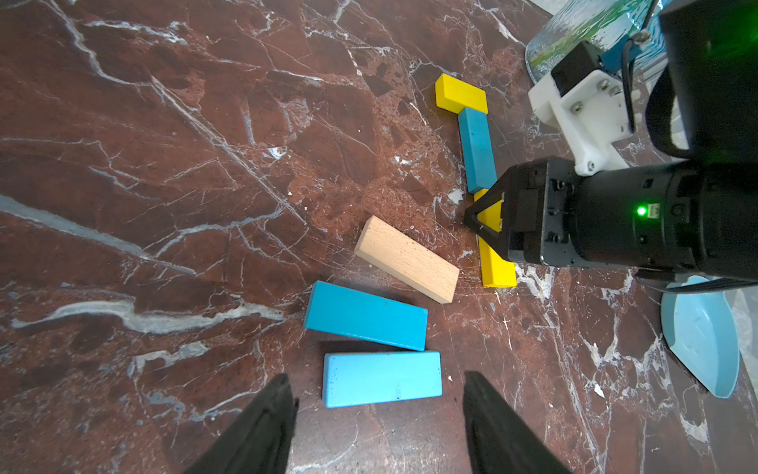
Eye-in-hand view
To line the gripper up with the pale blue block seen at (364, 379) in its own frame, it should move 0.008 meters left and 0.072 meters down.
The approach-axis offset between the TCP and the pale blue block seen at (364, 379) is 0.056 meters.
